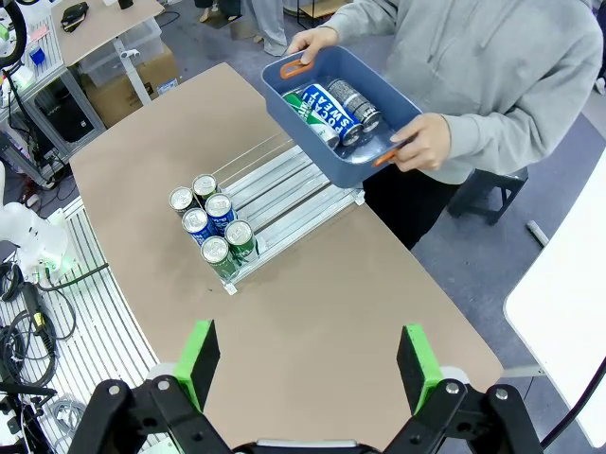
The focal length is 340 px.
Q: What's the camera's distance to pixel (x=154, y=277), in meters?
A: 0.736 m
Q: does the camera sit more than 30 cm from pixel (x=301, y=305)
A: yes
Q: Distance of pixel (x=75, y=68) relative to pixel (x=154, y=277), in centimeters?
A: 186.3 cm
